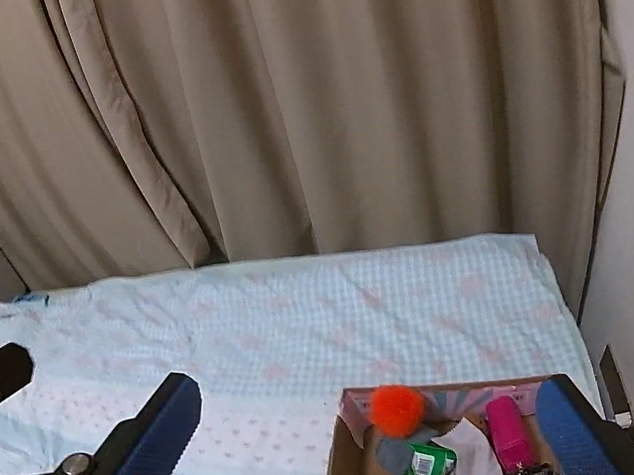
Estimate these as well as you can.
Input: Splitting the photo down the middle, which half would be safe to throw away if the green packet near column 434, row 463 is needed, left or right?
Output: Left
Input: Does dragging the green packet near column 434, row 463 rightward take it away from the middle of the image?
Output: Yes
